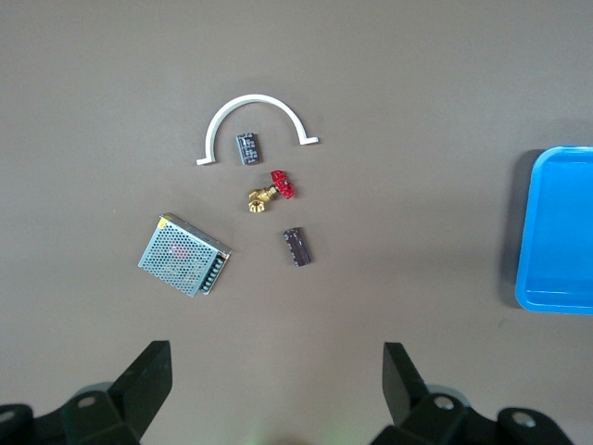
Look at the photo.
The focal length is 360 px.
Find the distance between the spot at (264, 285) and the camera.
That's 63.9cm.
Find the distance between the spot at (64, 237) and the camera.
That's 64.9cm.
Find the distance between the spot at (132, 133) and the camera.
That's 60.6cm.
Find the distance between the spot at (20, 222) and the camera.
That's 64.8cm.
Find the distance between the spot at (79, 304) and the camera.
That's 67.2cm.
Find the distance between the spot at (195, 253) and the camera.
That's 59.9cm.
